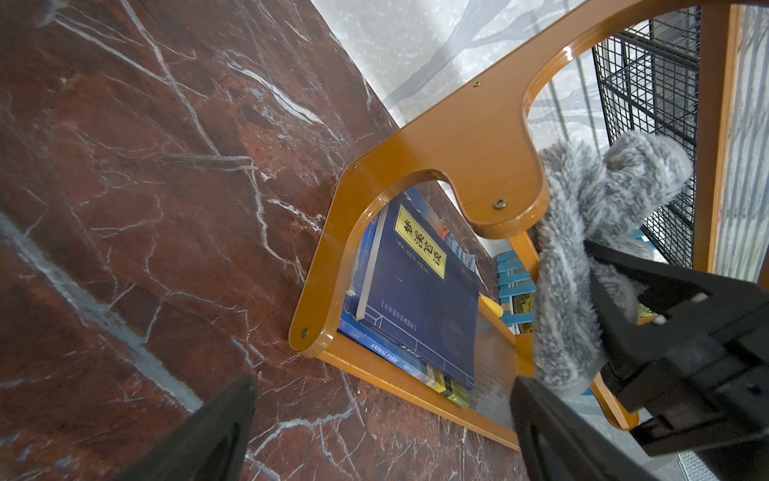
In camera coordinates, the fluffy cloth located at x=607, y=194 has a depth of 16.0 cm.
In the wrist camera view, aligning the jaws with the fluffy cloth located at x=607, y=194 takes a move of 13.4 cm right and 3.8 cm up.
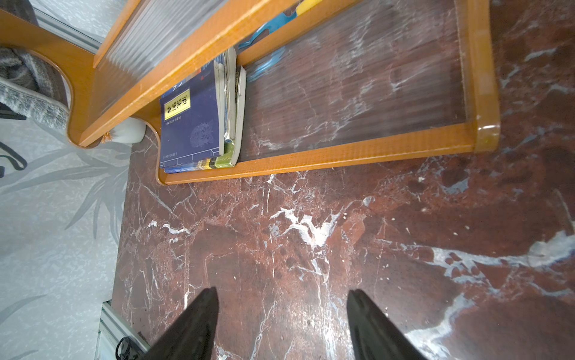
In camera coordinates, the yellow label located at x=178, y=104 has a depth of 36.9 cm.
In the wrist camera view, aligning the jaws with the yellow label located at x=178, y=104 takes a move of 19.2 cm left and 4.1 cm up.
